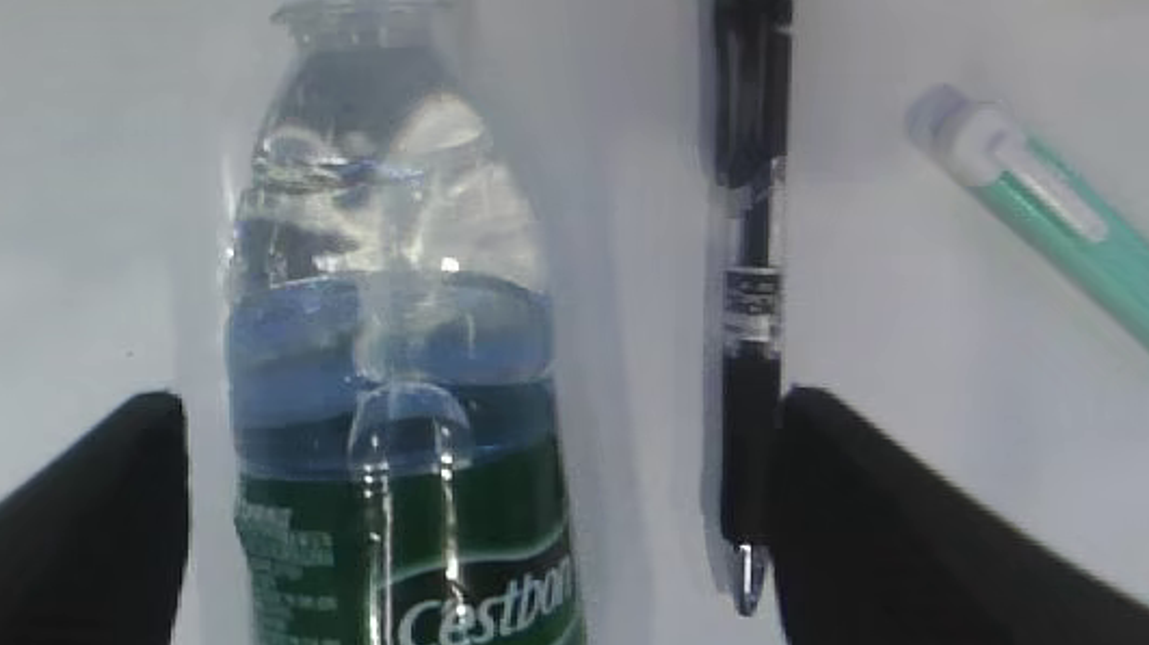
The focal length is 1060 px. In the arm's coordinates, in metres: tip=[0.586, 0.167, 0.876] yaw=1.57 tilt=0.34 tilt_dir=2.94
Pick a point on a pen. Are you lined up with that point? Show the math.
Pen: at (754, 9)
Spot straight below the gripper: (452, 372)
Error right in the image ≈ 0.064 m
Error up in the image ≈ 0.065 m
Image right, in the arm's axes = (cos(yaw), sin(yaw)) = (cos(1.57), sin(1.57)) = (0.001, 1.000)
Image up, in the arm's axes = (-sin(yaw), cos(yaw)) = (-1.000, 0.001)
Move = error right · image right + error up · image up = 0.064 · (0.001, 1.000) + 0.065 · (-1.000, 0.001) = (-0.065, 0.064) m
New position = tip + move = (0.586, 0.167) + (-0.065, 0.064) = (0.521, 0.231) m
Distance to move = √((-0.065)² + 0.064²) = 0.091 m
Lined up (within 0.02 m)? 0.091 ≥ 0.02, so no
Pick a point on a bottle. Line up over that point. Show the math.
Bottle: at (418, 600)
Spot straight below the gripper: (452, 372)
Error right in the image ≈ -0.005 m
Error up in the image ≈ -0.035 m
Image right, in the arm's axes = (cos(yaw), sin(yaw)) = (cos(1.57), sin(1.57)) = (0.001, 1.000)
Image up, in the arm's axes = (-sin(yaw), cos(yaw)) = (-1.000, 0.001)
Move = error right · image right + error up · image up = -0.005 · (0.001, 1.000) + (-0.035) · (-1.000, 0.001) = (0.035, -0.005) m
New position = tip + move = (0.586, 0.167) + (0.035, -0.005) = (0.621, 0.162) m
Distance to move = √(0.035² + (-0.005)²) = 0.035 m
Already lined up (within 0.02 m)? 0.035 ≥ 0.02, so no
